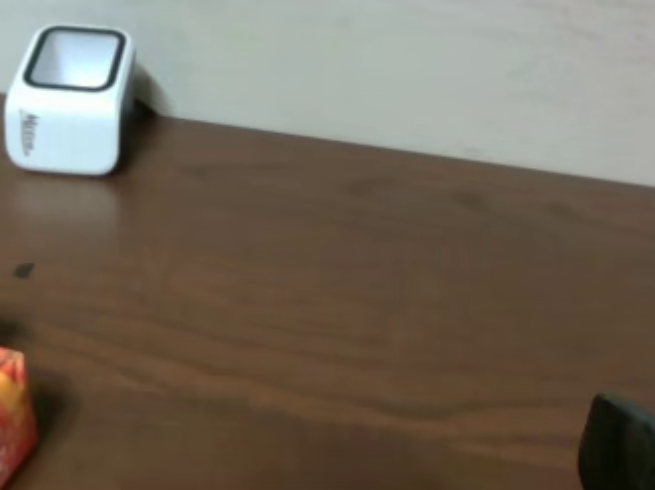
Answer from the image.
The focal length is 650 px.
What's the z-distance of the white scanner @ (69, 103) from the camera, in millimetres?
Around 485 millimetres
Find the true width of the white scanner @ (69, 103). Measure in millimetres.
Around 91 millimetres
